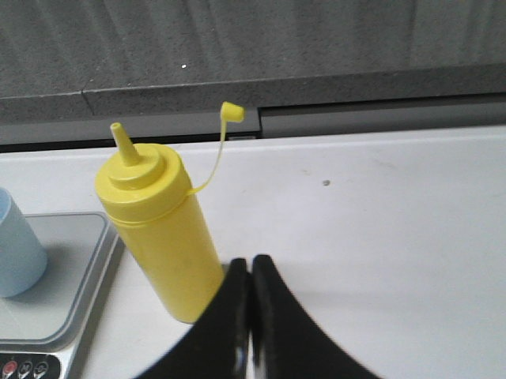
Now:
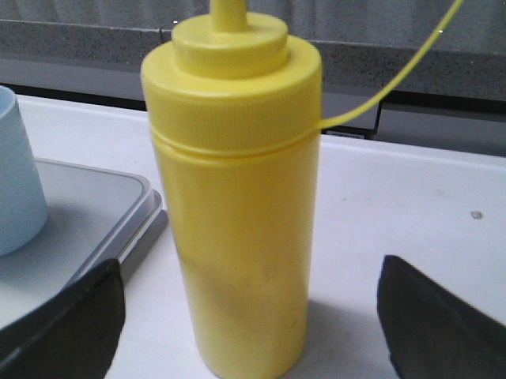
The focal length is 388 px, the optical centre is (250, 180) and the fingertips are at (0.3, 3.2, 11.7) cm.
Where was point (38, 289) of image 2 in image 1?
[60, 303]
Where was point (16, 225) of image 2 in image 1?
[31, 270]
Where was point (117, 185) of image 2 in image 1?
[85, 223]
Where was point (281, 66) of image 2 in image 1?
[162, 175]
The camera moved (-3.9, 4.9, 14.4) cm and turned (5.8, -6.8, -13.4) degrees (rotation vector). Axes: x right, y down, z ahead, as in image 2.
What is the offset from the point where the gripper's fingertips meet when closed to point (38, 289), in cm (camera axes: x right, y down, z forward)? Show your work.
Same point in image 1: (60, 303)
Lens distortion: small
Without the rotation = (60, 303) rotated by (-5.8, 6.8, 13.4) degrees = (82, 298)
Shift in x = 82 - 38 = 44 px
Pixels from centre = 82 - 250 = -168 px
Depth = (focal length * move right - pixels from centre * move ahead) / shift = (388 * (-3.9) - (-168) * 14.4) / 44 = (-1513.2 - (-2419.2)) / 44 = 906 / 44 = 20.6 cm
Right of the camera = (x - centre x) * depth / focal length = (38 - 250) * 20.6 / 388 = -11.3 cm
Down from the camera = (y - centre y) * depth / focal length = (289 - 180) * 20.6 / 388 = 5.8 cm
Offset = (right, down, depth) - fingertips = (-11.3, 5.8, 20.6) - (0.3, 3.2, 11.7) = (-11.6, 2.6, 8.9) cm
Between the fingers? no
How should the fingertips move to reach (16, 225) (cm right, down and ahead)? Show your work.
Same point in image 1: (31, 270)
Lens distortion: small
Without the rotation = (31, 270) rotated by (-5.8, 6.8, 13.4) degrees = (66, 259)
Shift in x = 66 - 16 = 50 px
Pixels from centre = 66 - 250 = -184 px
Depth = (focal length * move right - pixels from centre * move ahead) / shift = (388 * (-3.9) - (-184) * 14.4) / 50 = (-1513.2 - (-2649.6)) / 50 = 1136.4 / 50 = 22.7 cm
Right of the camera: about -13.5 cm
Down from the camera: about 2.6 cm
Offset = (right, down, depth) - fingertips = (-13.5, 2.6, 22.7) - (0.3, 3.2, 11.7) = (-13.8, -0.6, 11.0) cm
Between the fingers? no
